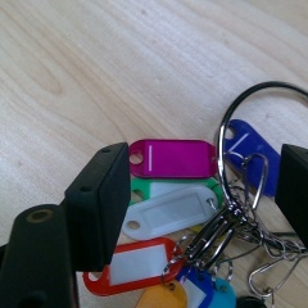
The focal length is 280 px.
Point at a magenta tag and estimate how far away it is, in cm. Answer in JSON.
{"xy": [175, 157], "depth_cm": 13.9}
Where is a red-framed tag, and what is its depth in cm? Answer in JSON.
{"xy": [134, 265], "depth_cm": 13.3}
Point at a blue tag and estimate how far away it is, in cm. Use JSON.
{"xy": [245, 144], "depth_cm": 14.4}
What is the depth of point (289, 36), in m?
0.16
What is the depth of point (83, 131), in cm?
14.2
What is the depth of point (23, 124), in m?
0.14
